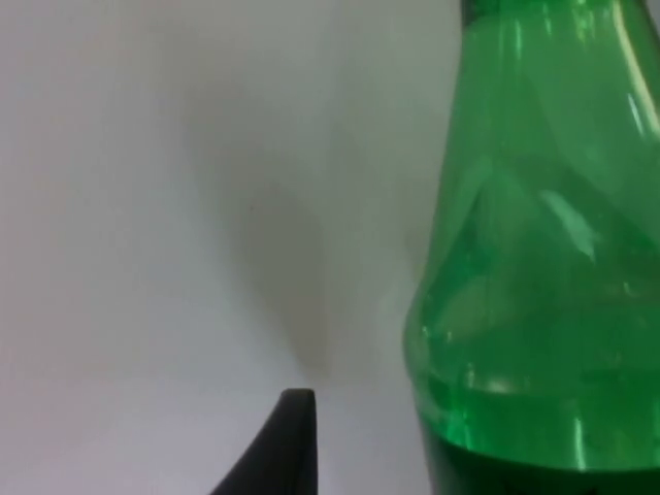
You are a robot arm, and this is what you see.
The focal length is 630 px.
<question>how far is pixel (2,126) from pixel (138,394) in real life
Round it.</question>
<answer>0.06 m</answer>
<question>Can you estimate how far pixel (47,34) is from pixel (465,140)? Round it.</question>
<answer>0.09 m</answer>
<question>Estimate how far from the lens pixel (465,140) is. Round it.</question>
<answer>0.14 m</answer>
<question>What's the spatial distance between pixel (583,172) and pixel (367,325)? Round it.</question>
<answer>0.06 m</answer>
